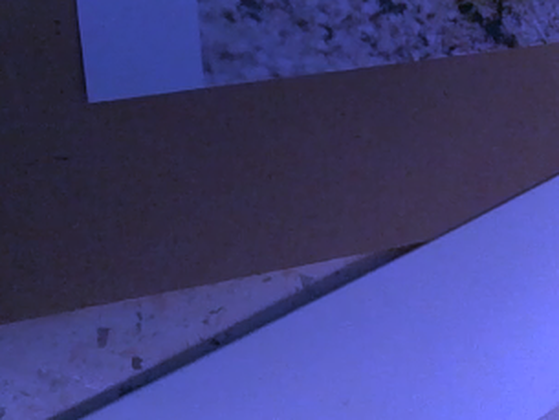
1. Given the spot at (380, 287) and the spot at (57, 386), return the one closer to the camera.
spot at (57, 386)
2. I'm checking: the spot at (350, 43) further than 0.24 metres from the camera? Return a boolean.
false
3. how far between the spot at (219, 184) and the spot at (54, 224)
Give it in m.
0.024
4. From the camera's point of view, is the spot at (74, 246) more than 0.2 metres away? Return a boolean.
false
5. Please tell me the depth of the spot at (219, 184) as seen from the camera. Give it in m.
0.106
